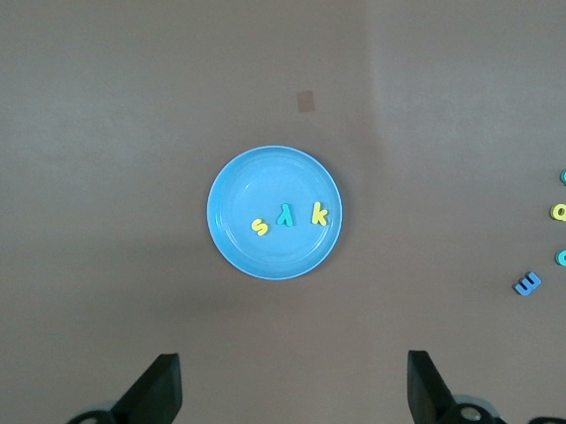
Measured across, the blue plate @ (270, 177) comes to 19.6 centimeters.
